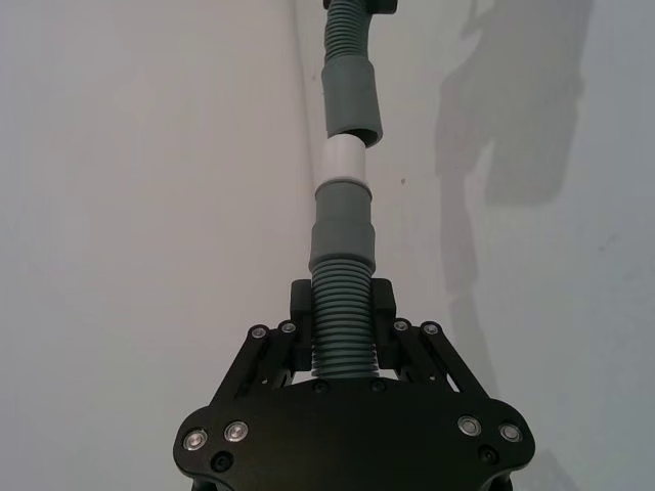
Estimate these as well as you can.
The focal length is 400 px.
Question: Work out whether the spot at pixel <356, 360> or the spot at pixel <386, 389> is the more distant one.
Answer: the spot at pixel <356, 360>

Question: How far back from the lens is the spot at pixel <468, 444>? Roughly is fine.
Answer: 9 centimeters

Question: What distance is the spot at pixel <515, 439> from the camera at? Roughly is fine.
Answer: 9 centimeters

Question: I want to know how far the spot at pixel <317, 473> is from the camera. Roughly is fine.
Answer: 9 centimeters

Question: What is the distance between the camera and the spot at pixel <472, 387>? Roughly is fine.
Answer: 12 centimeters

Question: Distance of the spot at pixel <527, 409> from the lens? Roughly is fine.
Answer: 22 centimeters

